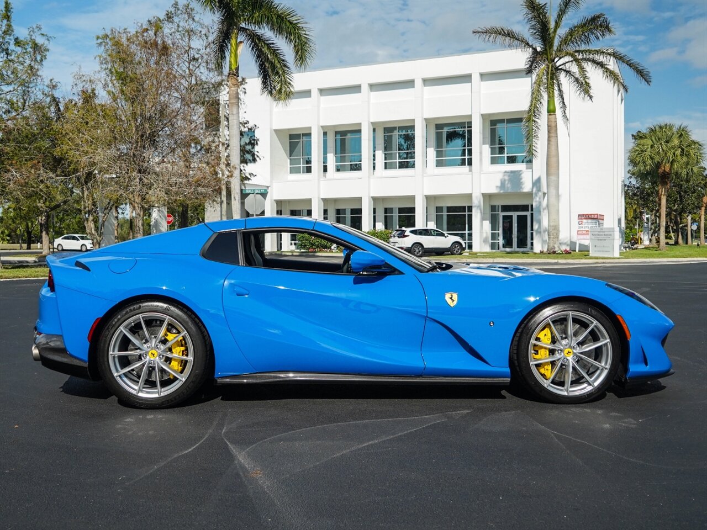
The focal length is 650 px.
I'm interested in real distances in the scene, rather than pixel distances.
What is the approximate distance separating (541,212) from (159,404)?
35579mm

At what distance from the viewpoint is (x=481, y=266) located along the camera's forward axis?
17.4 ft

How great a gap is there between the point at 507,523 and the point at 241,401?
106 inches

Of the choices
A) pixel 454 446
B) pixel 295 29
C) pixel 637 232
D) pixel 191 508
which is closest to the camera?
pixel 191 508

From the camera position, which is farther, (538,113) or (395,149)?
(395,149)

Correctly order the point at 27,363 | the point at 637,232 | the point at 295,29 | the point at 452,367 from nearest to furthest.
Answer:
1. the point at 452,367
2. the point at 27,363
3. the point at 295,29
4. the point at 637,232

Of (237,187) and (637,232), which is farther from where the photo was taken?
(637,232)

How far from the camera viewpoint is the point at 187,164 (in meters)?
24.9

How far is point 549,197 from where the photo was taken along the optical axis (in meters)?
30.8

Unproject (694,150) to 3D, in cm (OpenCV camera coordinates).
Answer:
(2252, -754, 4288)

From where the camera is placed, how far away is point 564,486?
3.22m

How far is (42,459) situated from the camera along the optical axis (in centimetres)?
371

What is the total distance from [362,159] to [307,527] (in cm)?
4026

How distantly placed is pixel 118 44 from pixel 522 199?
24.9 metres

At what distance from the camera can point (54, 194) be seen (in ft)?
88.8

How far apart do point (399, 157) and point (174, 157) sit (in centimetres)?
2028

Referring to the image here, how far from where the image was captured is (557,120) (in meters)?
37.9

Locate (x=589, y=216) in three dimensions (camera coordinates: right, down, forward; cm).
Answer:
(1281, -263, 3525)

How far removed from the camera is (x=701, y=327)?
27.3ft

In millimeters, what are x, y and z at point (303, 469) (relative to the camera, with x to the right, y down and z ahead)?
(-269, 1101, 3488)

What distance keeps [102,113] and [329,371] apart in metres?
22.4

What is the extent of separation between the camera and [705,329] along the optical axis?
8.12 metres

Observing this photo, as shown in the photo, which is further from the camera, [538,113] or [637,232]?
[637,232]
